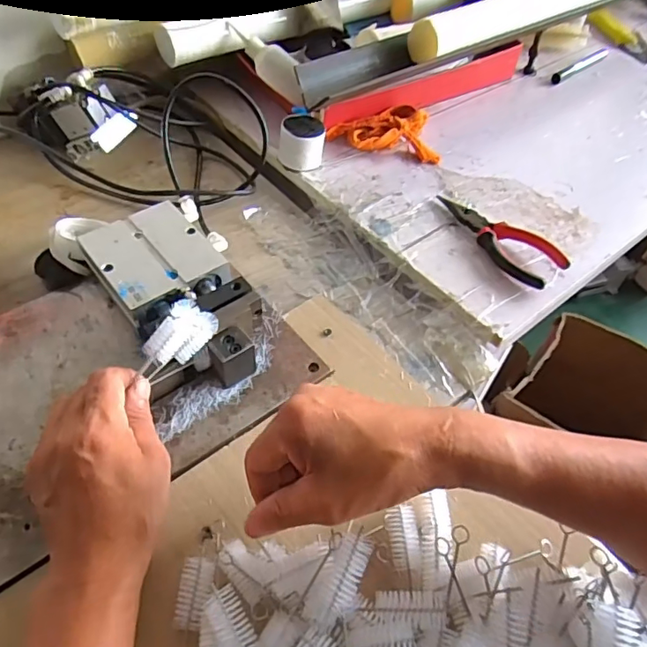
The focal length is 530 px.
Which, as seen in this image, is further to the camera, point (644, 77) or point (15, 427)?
point (644, 77)

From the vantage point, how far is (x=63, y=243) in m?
0.519

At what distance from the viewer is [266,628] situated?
31.6 cm

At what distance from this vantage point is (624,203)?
0.648 meters

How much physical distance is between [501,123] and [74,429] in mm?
689

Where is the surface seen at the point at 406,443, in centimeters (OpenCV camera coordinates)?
(4.6, 6.7, 29.3)

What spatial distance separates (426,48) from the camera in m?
0.649

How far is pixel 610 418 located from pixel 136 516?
1051mm

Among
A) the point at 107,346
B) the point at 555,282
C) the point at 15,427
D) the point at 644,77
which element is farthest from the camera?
the point at 644,77

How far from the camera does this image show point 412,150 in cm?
67.1

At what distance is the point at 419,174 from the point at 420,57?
0.149 metres

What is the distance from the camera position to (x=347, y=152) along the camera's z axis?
66.9 centimetres

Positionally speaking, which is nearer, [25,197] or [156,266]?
[156,266]

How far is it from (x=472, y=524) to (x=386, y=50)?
1.854 ft

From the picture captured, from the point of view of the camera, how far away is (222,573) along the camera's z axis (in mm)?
347

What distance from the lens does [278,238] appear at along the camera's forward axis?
587 mm

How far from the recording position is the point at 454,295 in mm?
514

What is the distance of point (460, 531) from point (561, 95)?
0.767 m

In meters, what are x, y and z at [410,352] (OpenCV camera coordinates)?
(0.080, 0.027, 0.488)

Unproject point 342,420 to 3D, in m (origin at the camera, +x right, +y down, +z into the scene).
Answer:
(0.011, 0.055, 0.299)

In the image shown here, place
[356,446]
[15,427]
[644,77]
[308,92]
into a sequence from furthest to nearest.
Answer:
1. [644,77]
2. [308,92]
3. [15,427]
4. [356,446]

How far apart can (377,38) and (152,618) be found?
0.685 m

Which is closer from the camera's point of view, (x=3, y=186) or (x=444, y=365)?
(x=444, y=365)
